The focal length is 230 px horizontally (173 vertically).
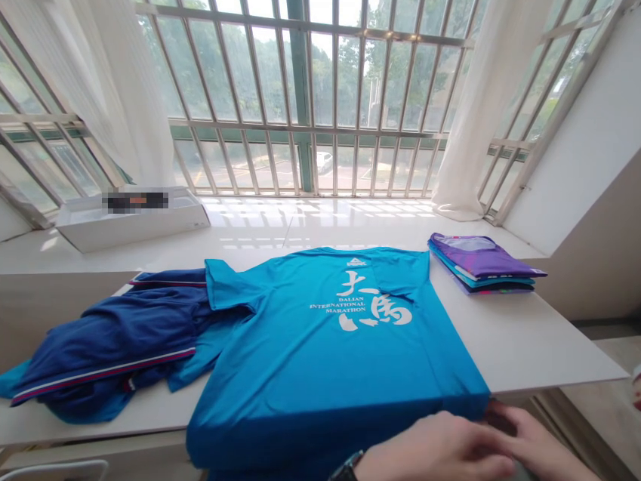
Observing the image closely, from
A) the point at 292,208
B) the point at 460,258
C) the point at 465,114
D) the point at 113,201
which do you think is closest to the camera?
the point at 460,258

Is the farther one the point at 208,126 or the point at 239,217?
the point at 239,217

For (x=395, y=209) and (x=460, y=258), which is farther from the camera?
(x=395, y=209)

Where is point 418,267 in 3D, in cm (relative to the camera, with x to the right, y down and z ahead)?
(25.5, 9.2, 57.5)

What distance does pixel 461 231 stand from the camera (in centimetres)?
101.2

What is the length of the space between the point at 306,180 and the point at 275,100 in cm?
47.2

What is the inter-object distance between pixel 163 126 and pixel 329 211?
0.80m

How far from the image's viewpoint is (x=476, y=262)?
0.47 metres

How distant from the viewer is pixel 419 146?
1045 mm

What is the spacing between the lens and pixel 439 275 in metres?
0.55

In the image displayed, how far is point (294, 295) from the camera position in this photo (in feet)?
1.71

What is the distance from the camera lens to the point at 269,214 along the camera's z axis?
1417 mm

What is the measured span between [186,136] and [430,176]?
1137 millimetres

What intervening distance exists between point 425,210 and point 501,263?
0.71 m

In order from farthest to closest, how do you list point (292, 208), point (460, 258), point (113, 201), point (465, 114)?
point (292, 208) → point (113, 201) → point (465, 114) → point (460, 258)

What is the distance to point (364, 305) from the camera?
18.94 inches

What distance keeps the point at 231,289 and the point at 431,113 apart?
1198mm

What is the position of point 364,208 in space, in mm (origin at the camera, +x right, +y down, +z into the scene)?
(229, -220, 1181)

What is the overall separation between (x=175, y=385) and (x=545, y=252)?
1.05 meters

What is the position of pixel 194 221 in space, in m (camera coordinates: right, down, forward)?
(-0.464, -0.099, 0.991)

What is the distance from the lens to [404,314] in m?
0.45

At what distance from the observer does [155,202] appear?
1384mm

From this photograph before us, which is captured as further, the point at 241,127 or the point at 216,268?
the point at 241,127
